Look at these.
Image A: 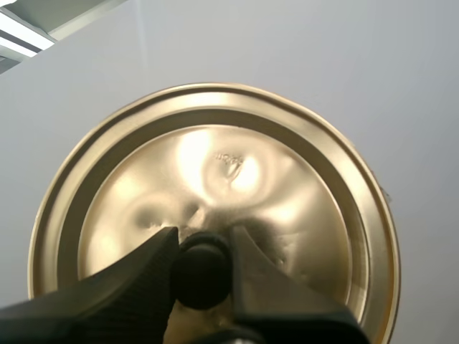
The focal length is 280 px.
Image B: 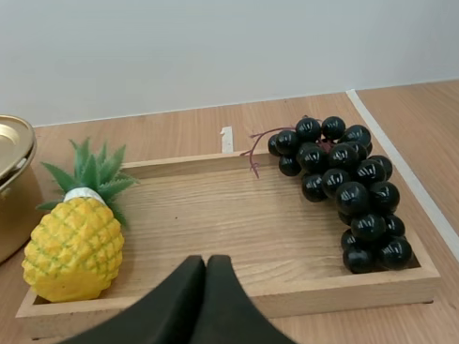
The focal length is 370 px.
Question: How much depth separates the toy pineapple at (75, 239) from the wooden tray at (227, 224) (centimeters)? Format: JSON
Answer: {"result_cm": 7.2}

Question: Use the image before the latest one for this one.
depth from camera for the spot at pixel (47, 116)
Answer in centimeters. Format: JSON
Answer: {"result_cm": 29.9}

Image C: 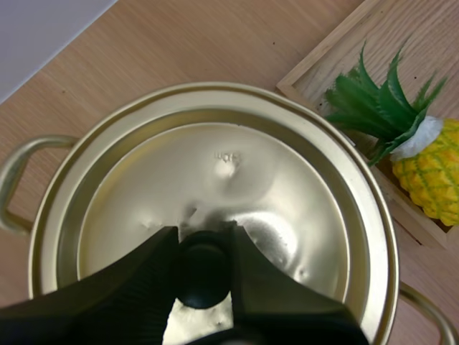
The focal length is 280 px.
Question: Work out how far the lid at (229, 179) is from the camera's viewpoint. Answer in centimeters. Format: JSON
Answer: {"result_cm": 14.2}

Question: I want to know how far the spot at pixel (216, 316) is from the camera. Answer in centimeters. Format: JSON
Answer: {"result_cm": 13.4}

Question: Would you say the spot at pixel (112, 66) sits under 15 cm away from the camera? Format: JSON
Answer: {"result": false}

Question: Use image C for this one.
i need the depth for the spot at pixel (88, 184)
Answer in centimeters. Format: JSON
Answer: {"result_cm": 13.6}

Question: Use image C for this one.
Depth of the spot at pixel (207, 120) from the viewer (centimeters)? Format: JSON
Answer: {"result_cm": 14.1}

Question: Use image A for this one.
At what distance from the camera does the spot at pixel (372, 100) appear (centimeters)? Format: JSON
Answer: {"result_cm": 29.9}

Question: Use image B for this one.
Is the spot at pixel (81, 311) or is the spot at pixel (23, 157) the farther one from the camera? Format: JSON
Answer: {"result": "spot at pixel (23, 157)"}

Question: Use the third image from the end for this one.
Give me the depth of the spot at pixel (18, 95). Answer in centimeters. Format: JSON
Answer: {"result_cm": 30.3}

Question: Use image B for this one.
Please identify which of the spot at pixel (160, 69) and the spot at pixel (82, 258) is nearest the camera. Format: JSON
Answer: {"result": "spot at pixel (82, 258)"}

